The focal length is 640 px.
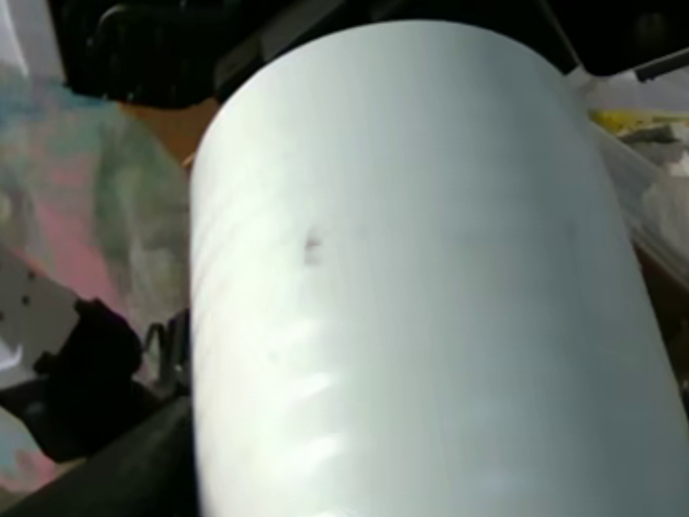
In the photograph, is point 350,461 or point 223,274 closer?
point 350,461

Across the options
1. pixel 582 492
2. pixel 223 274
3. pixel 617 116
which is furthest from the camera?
pixel 617 116

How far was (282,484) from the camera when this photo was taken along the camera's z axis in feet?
0.226

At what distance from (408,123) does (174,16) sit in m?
0.163

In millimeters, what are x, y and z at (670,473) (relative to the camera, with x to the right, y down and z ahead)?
(37, 24, 68)

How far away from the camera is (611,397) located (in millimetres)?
69

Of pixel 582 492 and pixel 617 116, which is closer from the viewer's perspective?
pixel 582 492

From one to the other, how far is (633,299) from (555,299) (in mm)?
15

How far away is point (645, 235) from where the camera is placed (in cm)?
42.5

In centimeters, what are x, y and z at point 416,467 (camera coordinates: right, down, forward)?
(0.7, 2.1, 6.4)

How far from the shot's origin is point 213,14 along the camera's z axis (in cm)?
21.8

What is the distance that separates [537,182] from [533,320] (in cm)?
2.1

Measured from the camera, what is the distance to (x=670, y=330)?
36.5cm

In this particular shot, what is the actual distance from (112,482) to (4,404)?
407mm

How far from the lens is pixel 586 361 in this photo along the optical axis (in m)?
0.070

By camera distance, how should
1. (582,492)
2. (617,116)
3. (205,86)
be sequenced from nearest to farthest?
(582,492), (205,86), (617,116)

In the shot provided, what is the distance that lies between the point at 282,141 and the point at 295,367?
0.107ft

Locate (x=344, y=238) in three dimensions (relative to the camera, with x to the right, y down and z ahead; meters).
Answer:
(0.000, -0.002, 0.077)

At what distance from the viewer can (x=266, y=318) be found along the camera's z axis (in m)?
0.078

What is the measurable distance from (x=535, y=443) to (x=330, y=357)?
24mm

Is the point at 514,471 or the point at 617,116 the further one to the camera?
the point at 617,116

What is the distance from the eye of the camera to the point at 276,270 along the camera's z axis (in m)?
0.080

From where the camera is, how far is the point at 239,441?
0.075m
